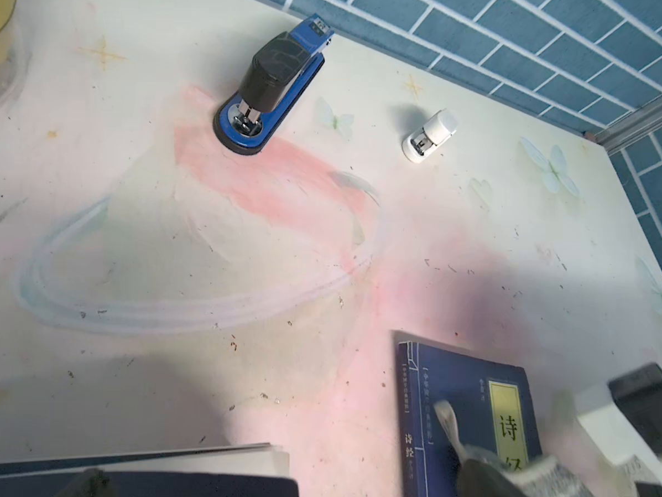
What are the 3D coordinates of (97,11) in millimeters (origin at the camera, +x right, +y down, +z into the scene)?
(-168, -159, 253)

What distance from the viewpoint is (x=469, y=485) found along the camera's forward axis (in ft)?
0.293

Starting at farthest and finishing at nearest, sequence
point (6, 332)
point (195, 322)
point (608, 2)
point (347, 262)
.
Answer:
point (608, 2), point (347, 262), point (195, 322), point (6, 332)

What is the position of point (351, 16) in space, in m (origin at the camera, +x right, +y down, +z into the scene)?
(0.020, -0.241, 0.428)

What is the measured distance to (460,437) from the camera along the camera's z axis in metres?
0.265

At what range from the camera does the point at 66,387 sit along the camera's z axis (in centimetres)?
16.4

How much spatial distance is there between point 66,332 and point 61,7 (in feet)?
0.695

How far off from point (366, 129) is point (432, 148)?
0.071 m

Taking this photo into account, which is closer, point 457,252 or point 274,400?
point 274,400

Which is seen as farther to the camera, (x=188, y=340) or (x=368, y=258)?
(x=368, y=258)

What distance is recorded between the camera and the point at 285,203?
279 millimetres

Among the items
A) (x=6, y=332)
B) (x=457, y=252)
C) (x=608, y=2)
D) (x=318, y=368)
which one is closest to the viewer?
(x=6, y=332)

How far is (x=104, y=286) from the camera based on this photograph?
0.623ft

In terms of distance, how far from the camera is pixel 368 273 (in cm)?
29.8

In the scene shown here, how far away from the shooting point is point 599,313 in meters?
0.468

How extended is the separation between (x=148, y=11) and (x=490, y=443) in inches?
15.56

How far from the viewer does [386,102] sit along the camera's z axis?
15.68 inches

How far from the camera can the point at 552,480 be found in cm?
22.6

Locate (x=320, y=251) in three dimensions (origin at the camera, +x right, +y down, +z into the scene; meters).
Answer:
(-0.010, 0.003, 0.280)

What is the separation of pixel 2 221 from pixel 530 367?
41.5 centimetres

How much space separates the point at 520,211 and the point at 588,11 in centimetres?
23.8

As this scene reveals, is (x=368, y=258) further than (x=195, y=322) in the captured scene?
Yes

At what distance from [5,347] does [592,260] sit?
23.32 inches
